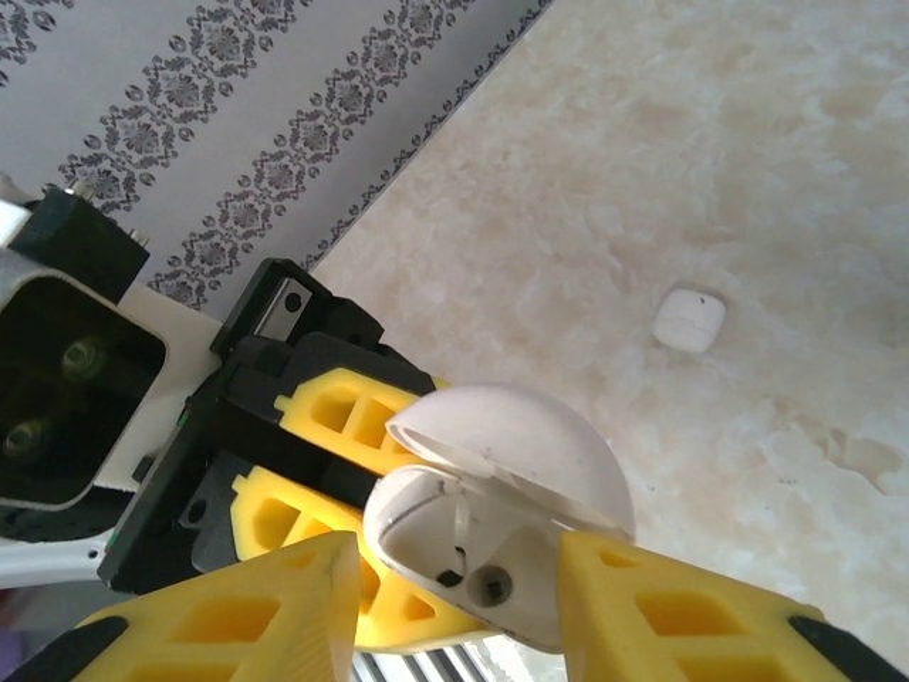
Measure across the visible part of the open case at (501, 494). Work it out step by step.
True size ≈ 4.0 cm
Endpoints: (444, 598), (554, 401)
Size in pixels = √((554 - 444)² + (598 - 401)²) = 226 px
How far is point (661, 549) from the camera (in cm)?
37.5
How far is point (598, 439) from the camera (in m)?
0.092
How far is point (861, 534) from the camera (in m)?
0.328
